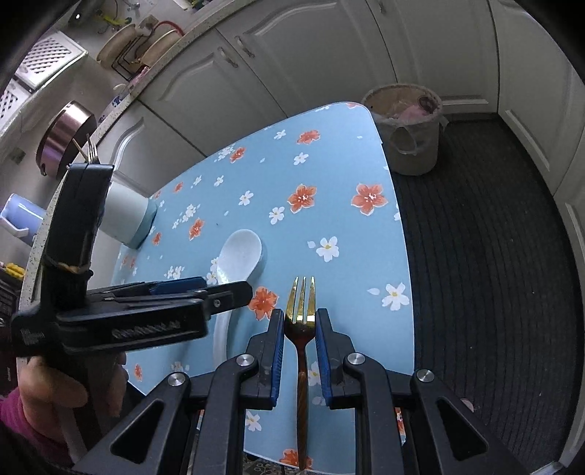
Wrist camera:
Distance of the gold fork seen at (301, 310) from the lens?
About 0.121 metres.
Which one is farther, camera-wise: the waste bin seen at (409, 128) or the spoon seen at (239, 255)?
The waste bin.
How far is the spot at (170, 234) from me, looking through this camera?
About 0.308 metres.
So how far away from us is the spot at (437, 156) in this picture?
About 0.641 metres.
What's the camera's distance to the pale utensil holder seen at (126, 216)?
About 0.319 metres.
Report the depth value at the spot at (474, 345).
About 0.416 metres.
